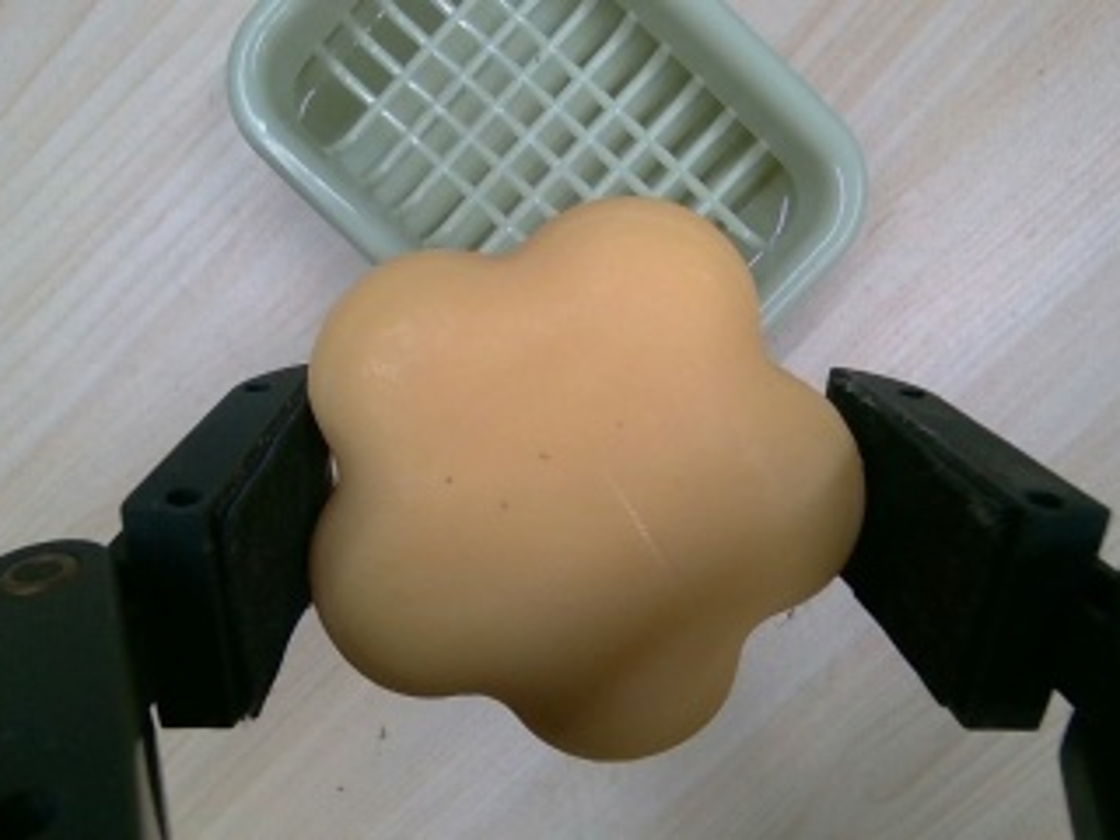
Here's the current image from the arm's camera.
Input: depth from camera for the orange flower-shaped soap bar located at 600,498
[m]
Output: Around 0.080 m.
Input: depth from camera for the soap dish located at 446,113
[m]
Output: Around 0.173 m.
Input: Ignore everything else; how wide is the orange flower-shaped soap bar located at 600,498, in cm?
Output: Around 6.2 cm.
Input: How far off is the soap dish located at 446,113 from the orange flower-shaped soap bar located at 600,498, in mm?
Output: Around 125 mm.
